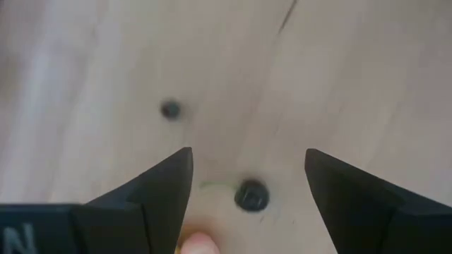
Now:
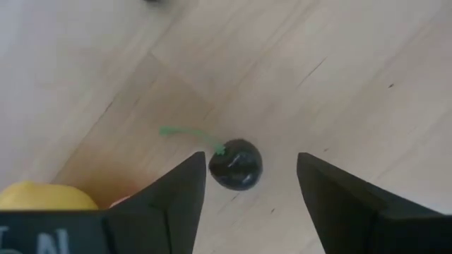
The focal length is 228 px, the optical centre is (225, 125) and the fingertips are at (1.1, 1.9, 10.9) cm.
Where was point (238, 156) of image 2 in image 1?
[249, 189]
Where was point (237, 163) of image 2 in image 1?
[249, 192]
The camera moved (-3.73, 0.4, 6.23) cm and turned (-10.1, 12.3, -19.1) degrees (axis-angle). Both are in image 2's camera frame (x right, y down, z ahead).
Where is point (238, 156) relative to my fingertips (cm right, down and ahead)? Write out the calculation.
In image 1: (249, 189)
Lens distortion: small
With the camera's turn undone = (249, 189) rotated by (10.1, -12.3, 19.1) degrees = (185, 144)
Parallax in x = 185 - 238 = -53 px
Pixels from centre = 185 - 225 = -40 px
Depth = (focal length × move right - pixels from centre × move ahead) / parallax = (228 × (-3.73) - (-40) × 6.23) / (-53) = (-850.44 - (-249.2)) / (-53) = -601.24 / (-53) = 11.3 cm
Right of the camera = (x - centre x) × depth / focal length = (238 - 225) × 11.3 / 228 = 0.6 cm
Down from the camera = (y - centre y) × depth / focal length = (156 - 125) × 11.3 / 228 = 1.5 cm
Offset = (right, down, depth) - fingertips = (0.6, 1.5, 11.3) - (1.1, 1.9, 10.9) = (-0.5, -0.4, 0.4) cm
Between the fingers? yes
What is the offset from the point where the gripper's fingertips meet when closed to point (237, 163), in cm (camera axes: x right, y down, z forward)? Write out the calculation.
In image 1: (249, 192)
Lens distortion: small
With the camera's turn undone = (249, 192) rotated by (10.1, -12.3, 19.1) degrees = (185, 147)
Parallax in x = 185 - 237 = -52 px
Pixels from centre = 185 - 225 = -40 px
Depth = (focal length × move right - pixels from centre × move ahead) / parallax = (228 × (-3.73) - (-40) × 6.23) / (-52) = (-850.44 - (-249.2)) / (-52) = -601.24 / (-52) = 11.6 cm
Right of the camera = (x - centre x) × depth / focal length = (237 - 225) × 11.6 / 228 = 0.6 cm
Down from the camera = (y - centre y) × depth / focal length = (163 - 125) × 11.6 / 228 = 1.9 cm
Offset = (right, down, depth) - fingertips = (0.6, 1.9, 11.6) - (1.1, 1.9, 10.9) = (-0.5, 0.0, 0.7) cm
Between the fingers? maybe
